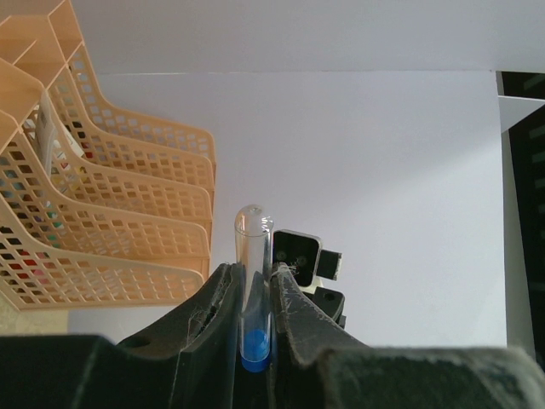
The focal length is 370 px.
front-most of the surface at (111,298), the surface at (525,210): The surface at (111,298)
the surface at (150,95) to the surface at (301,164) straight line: 14.1 inches
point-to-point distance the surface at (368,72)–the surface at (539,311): 85.4 inches
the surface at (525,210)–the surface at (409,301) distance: 76.3 inches
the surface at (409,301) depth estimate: 30.5 inches
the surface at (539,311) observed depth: 85.8 inches
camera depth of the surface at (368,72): 32.4 inches
